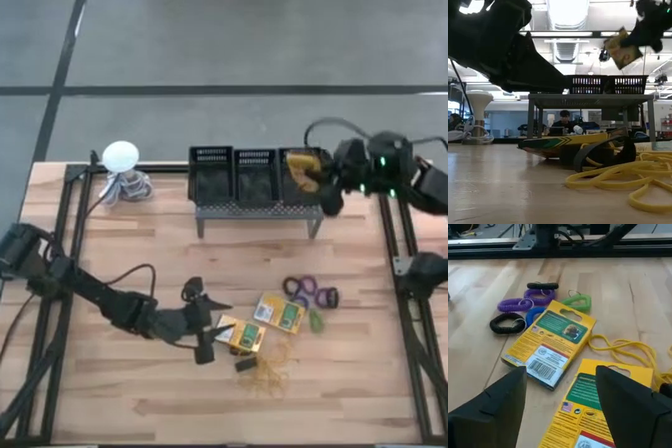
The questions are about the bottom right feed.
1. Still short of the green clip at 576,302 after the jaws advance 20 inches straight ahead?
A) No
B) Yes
A) No
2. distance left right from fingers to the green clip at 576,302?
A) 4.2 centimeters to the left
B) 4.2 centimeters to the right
B) 4.2 centimeters to the right
